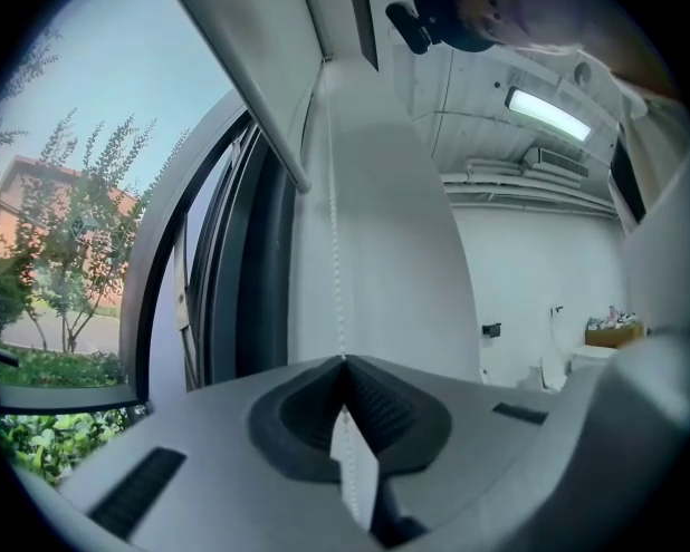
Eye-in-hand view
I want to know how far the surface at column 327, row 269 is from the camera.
Approximately 21.5 cm.

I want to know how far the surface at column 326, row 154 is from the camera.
Approximately 27.0 cm.

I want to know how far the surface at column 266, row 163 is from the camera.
Approximately 23.0 cm.

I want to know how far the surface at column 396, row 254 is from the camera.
Approximately 20.2 cm.

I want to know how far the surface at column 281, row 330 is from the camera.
Approximately 18.9 cm.

